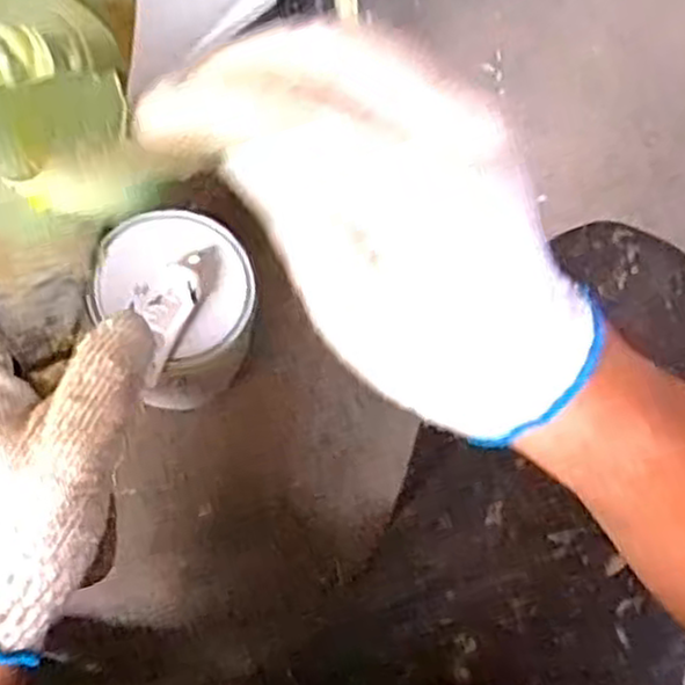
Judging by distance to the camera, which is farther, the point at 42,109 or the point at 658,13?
the point at 658,13

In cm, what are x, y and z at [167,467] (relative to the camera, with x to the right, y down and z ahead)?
(-17.2, 12.2, 83.1)

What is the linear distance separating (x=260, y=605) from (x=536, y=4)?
76.8cm

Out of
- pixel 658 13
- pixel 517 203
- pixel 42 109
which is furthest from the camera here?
pixel 658 13

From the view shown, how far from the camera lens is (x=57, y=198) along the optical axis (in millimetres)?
290

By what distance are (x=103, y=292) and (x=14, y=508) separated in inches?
19.97

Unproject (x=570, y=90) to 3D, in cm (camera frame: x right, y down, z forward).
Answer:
(26.0, -29.1, 105.0)

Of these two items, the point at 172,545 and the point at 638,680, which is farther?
the point at 172,545

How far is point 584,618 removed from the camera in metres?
0.48

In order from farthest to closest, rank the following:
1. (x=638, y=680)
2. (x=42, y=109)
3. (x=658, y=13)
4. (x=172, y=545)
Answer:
(x=658, y=13), (x=172, y=545), (x=638, y=680), (x=42, y=109)

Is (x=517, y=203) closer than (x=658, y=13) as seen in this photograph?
Yes

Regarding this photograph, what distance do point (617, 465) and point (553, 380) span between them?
3.8 centimetres

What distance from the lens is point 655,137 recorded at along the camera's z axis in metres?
1.05

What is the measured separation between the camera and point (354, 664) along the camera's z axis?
474 mm

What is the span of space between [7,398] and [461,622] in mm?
301

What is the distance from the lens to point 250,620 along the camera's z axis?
0.82 meters

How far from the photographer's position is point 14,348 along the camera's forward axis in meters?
0.29

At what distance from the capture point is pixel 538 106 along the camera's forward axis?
103.5 cm

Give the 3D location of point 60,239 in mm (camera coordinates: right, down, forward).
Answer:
(-97, -35, 294)

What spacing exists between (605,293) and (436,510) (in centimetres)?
16.5

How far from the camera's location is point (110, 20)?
0.29 metres

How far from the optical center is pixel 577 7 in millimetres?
1084

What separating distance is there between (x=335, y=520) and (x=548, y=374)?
0.61 m
